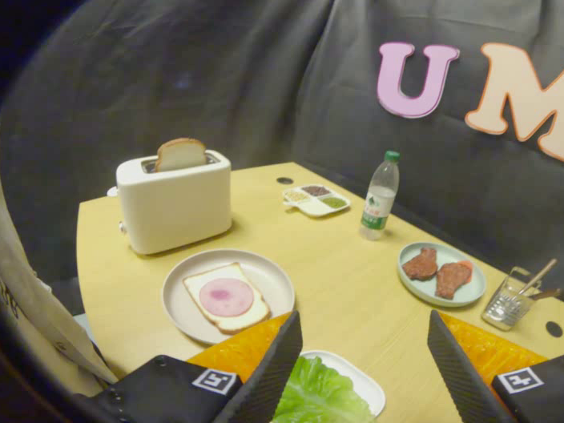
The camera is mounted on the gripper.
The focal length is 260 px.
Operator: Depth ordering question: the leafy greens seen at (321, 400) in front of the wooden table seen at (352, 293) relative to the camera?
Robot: Yes.
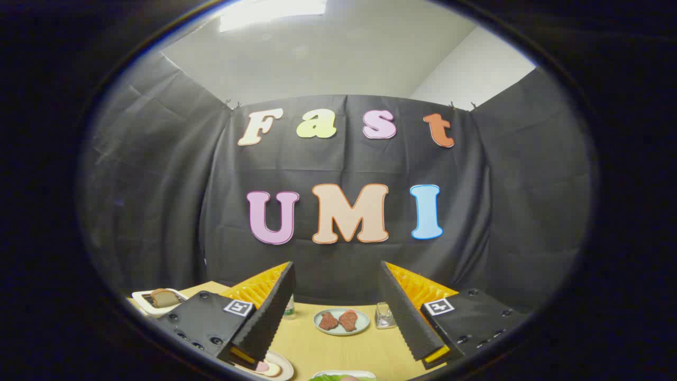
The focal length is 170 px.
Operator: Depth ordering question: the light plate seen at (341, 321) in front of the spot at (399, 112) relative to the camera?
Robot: Yes.
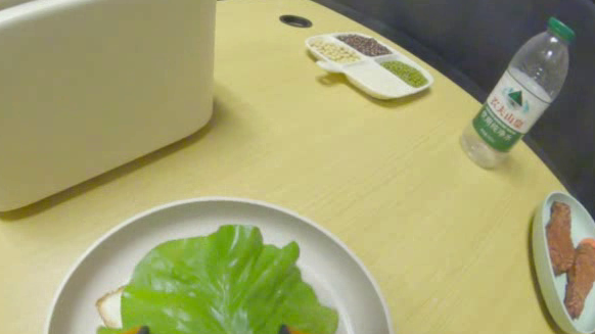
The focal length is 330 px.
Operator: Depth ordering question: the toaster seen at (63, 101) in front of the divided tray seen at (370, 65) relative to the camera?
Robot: Yes.
